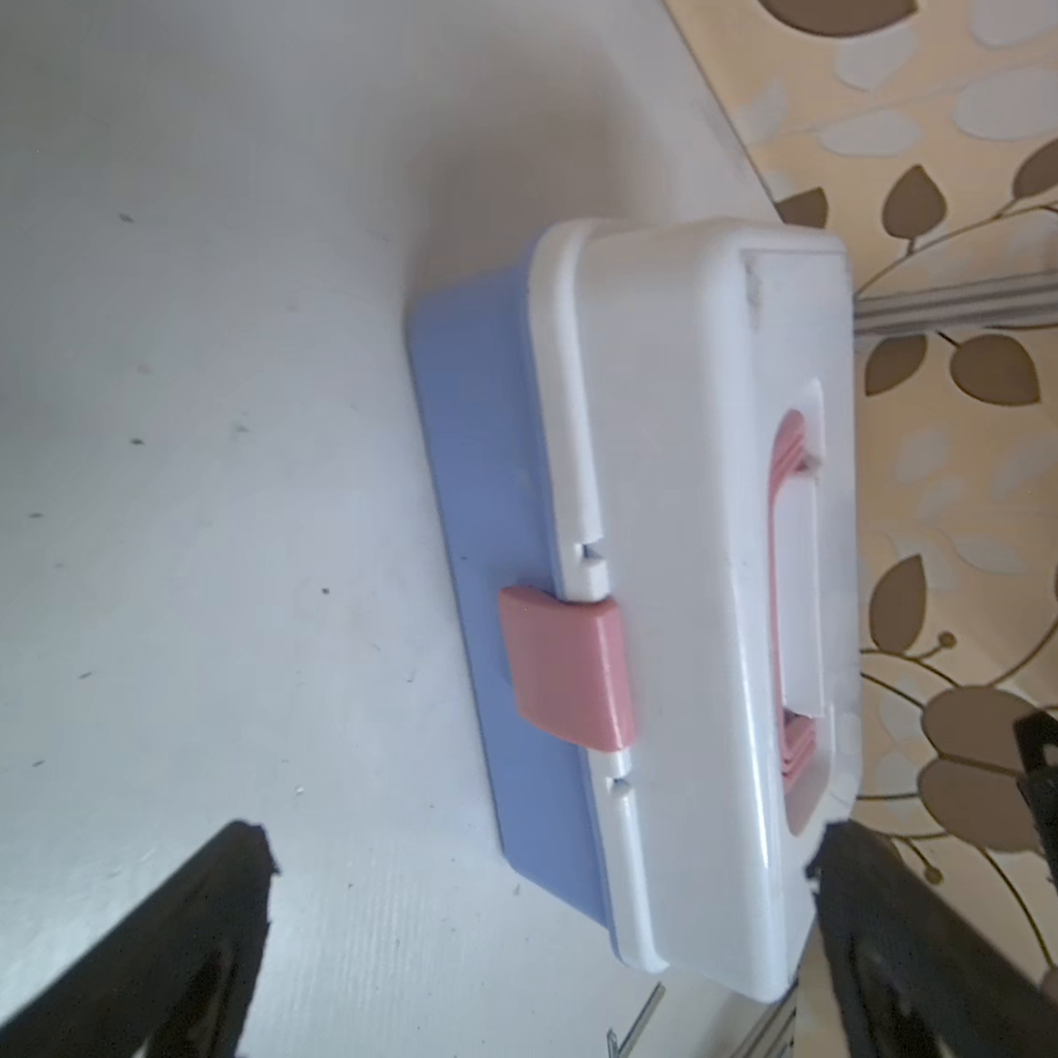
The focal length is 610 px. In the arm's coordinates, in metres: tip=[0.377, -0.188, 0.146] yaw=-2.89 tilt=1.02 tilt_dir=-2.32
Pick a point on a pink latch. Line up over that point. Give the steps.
Pink latch: at (567, 673)
Where the gripper would land: (163, 711)
Offset right in the image ≈ 0.095 m
Offset up in the image ≈ 0.001 m
Image right, in the arm's axes = (cos(yaw), sin(yaw)) = (cos(-2.89), sin(-2.89)) = (-0.969, -0.249)
Image up, in the arm's axes = (-sin(yaw), cos(yaw)) = (0.249, -0.969)
Move = offset right × image right + offset up × image up = 0.095 × (-0.969, -0.249) + 0.001 × (0.249, -0.969) = (-0.092, -0.025) m
Target = tip + move = (0.377, -0.188) + (-0.092, -0.025) = (0.285, -0.213) m
Distance to move = √((-0.092)² + (-0.025)²) = 0.095 m
Lined up to begin with (within 0.02 m)? 0.095 ≥ 0.02, so no
